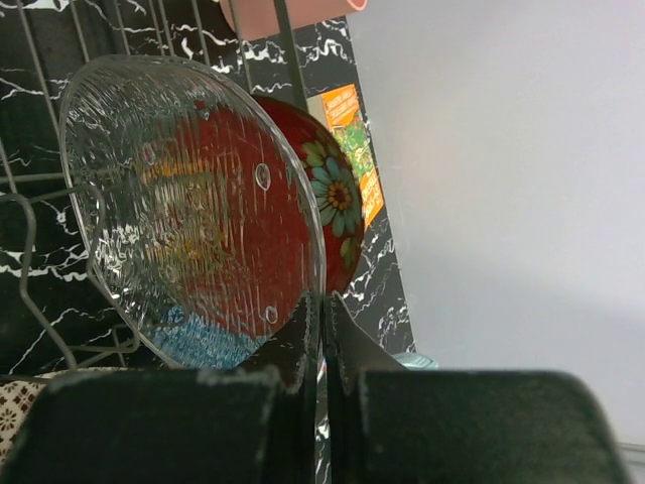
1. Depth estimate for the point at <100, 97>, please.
Approximately 5.8 inches.
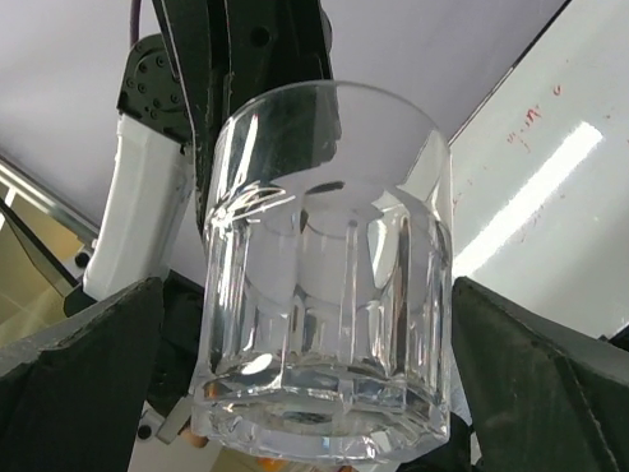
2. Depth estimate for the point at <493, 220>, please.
Approximately 23.4 inches.
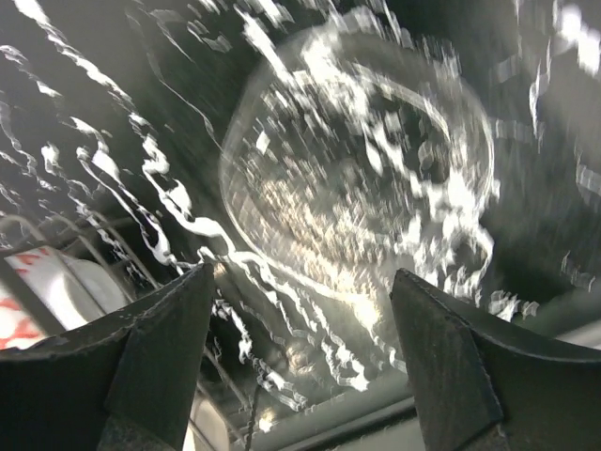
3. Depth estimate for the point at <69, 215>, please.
Approximately 11.4 inches.
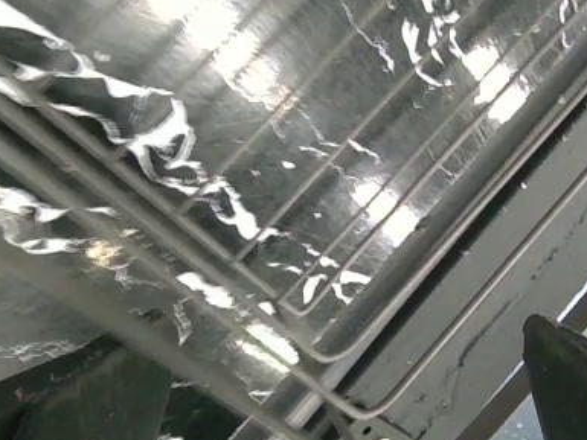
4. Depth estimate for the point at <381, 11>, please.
Approximately 9.7 inches.
